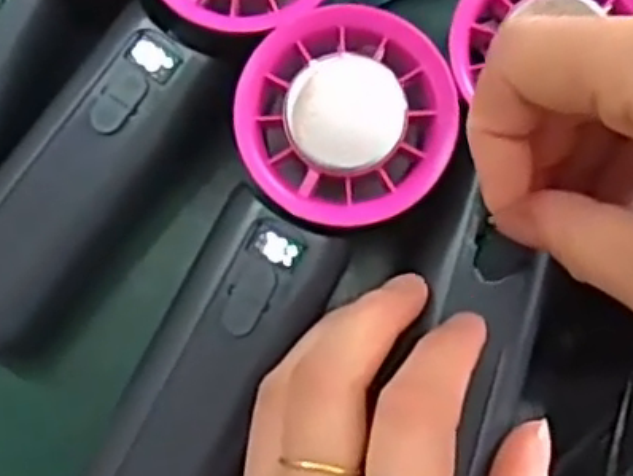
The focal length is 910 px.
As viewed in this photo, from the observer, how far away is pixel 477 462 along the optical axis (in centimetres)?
24.3

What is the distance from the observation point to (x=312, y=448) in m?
0.210

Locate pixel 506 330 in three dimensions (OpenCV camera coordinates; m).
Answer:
(0.051, 0.024, 0.252)

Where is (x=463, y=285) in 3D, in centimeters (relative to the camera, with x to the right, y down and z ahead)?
(3.9, 1.2, 24.7)

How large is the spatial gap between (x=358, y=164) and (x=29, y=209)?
0.090 m

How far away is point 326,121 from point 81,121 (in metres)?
0.068

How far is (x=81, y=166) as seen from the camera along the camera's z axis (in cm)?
24.3

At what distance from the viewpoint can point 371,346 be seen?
0.221m

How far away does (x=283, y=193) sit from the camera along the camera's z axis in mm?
234

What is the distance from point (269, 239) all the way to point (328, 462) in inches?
2.43

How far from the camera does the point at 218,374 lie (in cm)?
23.9

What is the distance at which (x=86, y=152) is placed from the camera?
24.4 centimetres

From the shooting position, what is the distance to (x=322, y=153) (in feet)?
0.762

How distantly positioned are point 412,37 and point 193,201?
0.091 meters

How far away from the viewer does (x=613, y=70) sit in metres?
0.173

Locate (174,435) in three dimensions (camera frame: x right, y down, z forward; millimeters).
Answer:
(-37, 50, 236)

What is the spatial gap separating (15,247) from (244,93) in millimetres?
75
